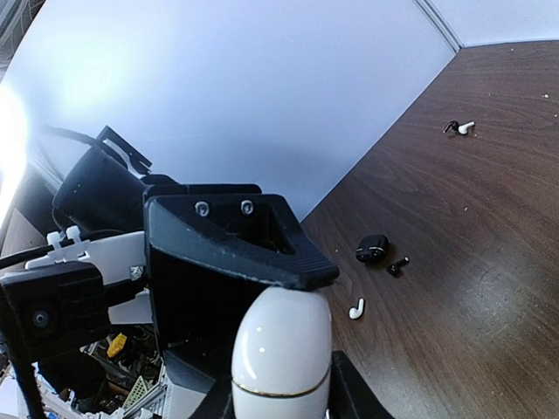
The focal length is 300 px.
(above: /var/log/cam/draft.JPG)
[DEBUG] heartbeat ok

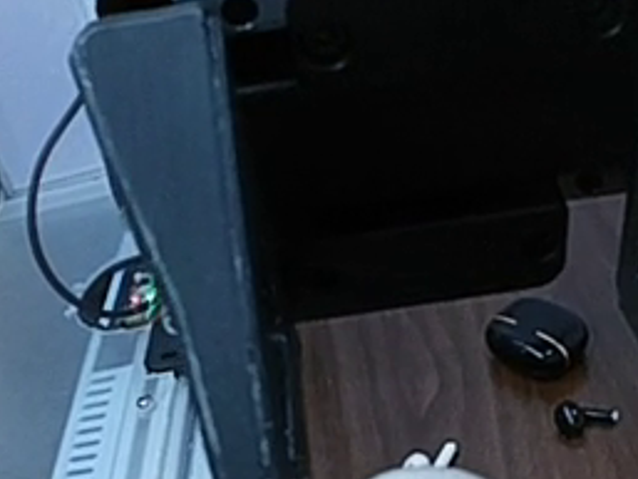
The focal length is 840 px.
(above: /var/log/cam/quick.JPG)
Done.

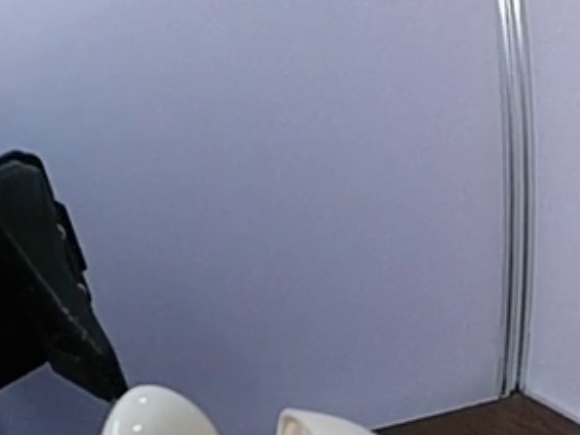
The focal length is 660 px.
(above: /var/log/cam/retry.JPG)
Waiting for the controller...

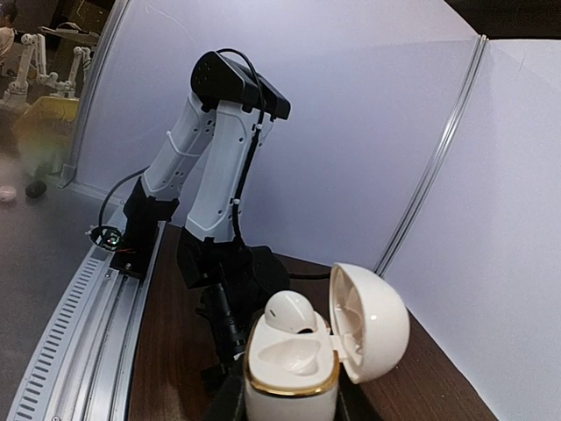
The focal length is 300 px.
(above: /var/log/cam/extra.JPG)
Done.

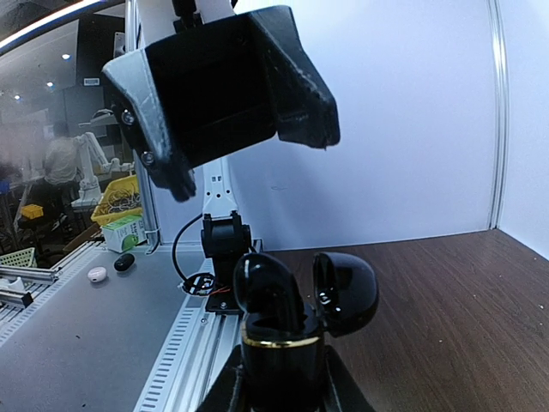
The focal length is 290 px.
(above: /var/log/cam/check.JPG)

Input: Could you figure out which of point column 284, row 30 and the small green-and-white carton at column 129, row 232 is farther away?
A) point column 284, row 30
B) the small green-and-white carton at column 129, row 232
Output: B
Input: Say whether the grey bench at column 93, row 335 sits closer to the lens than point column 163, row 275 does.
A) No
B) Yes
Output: B
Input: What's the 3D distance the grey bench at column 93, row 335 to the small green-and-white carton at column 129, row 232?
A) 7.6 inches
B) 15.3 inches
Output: B
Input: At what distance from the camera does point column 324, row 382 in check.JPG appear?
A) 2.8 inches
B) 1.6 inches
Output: A
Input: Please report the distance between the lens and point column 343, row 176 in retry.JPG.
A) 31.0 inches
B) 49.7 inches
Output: A
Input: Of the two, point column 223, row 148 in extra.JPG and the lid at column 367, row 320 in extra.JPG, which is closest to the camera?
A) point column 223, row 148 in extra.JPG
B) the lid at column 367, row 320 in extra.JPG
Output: B
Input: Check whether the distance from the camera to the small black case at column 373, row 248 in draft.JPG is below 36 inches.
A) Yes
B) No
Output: A
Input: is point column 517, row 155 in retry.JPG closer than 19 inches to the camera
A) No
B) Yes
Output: A
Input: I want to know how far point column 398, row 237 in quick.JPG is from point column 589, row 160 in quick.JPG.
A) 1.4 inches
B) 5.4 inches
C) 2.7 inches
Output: A
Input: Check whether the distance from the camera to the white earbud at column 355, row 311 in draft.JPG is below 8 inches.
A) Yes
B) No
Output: B
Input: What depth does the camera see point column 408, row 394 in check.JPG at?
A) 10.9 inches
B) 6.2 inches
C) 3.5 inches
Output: A
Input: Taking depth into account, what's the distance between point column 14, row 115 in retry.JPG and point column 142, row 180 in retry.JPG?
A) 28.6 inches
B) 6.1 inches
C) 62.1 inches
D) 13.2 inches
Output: B
